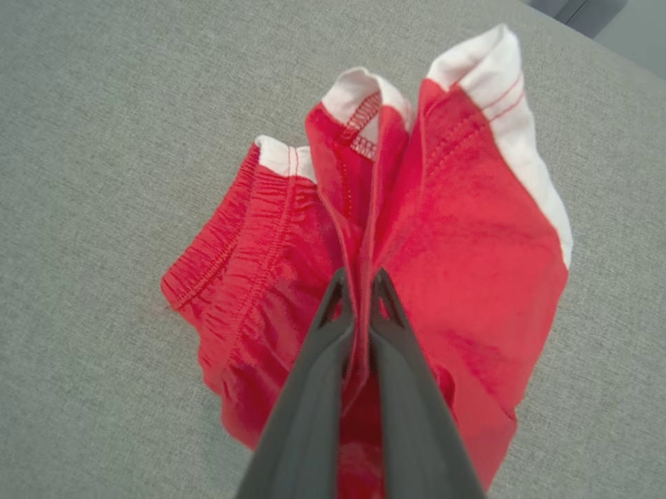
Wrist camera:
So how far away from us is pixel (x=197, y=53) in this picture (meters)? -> Approx. 0.209 m.
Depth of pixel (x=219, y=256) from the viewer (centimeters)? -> Approx. 16.6 cm.
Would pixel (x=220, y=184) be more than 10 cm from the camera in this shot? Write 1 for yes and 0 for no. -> 1
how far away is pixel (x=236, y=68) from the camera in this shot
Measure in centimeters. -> Approx. 20.8 cm.
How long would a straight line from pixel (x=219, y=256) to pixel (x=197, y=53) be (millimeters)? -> Approx. 134 mm.
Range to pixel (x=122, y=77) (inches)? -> Approx. 8.0 in.
